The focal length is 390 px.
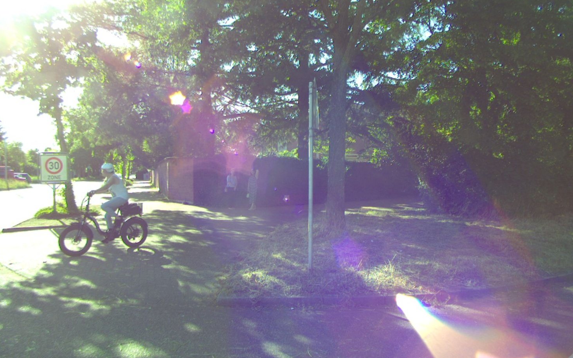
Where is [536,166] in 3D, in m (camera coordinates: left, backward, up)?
(-7.13, -11.65, 0.35)

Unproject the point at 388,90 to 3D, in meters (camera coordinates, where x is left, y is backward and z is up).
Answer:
(-3.17, -12.30, 2.66)

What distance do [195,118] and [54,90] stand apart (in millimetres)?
4253

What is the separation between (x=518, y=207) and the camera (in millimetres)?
12140

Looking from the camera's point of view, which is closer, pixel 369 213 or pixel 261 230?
pixel 261 230

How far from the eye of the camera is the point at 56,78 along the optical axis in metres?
11.0

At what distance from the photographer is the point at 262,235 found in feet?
30.1

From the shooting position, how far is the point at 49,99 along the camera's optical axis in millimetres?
10995

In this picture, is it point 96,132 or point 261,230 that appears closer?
point 261,230

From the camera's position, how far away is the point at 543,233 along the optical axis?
9.34 meters

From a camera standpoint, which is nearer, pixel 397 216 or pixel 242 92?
pixel 397 216

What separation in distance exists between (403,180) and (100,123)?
17.9 metres

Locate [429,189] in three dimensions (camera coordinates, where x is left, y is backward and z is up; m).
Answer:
(-4.95, -13.93, -0.36)

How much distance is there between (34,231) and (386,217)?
9635mm

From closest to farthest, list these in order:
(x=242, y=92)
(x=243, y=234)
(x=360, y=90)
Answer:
(x=243, y=234) < (x=242, y=92) < (x=360, y=90)

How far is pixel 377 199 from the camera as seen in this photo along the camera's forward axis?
65.5 ft

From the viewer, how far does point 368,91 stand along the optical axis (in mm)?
14932

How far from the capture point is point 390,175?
78.2 feet

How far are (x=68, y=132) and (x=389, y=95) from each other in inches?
479

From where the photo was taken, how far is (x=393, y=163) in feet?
77.3

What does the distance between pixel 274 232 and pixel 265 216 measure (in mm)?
3562

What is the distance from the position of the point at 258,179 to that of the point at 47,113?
28.6ft

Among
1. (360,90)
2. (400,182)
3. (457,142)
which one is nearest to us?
(457,142)
